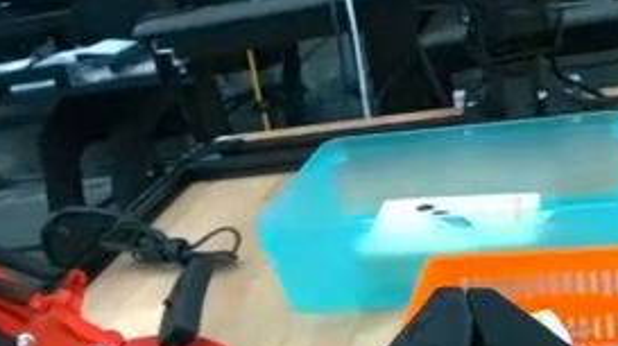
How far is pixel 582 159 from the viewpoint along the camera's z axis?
22.63 inches

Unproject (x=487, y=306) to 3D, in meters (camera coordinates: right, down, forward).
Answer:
(0.024, 0.018, 0.095)

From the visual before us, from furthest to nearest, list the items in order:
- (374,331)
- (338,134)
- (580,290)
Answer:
(338,134), (374,331), (580,290)

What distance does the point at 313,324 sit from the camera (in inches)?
18.85

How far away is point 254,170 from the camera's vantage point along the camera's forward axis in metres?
0.81

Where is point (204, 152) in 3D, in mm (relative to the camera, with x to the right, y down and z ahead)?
(-117, -23, 872)

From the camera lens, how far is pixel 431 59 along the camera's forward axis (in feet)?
3.40

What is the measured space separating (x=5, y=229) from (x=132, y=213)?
9.285ft

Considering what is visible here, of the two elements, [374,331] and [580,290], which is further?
[374,331]

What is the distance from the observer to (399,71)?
3.510 feet

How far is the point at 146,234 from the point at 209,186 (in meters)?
0.18

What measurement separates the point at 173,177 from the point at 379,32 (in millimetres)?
404

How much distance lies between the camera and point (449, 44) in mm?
1027

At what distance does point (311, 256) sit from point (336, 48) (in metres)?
0.65

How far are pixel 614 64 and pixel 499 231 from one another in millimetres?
649

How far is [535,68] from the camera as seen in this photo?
2.320 feet

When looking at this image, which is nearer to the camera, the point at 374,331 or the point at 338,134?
the point at 374,331

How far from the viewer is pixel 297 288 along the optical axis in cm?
49.1

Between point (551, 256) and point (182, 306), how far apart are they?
209mm

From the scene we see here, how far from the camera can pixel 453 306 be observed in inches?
3.71

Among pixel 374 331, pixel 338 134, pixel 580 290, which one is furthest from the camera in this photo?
pixel 338 134

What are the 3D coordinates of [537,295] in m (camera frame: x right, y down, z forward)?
(0.126, 0.067, 0.390)
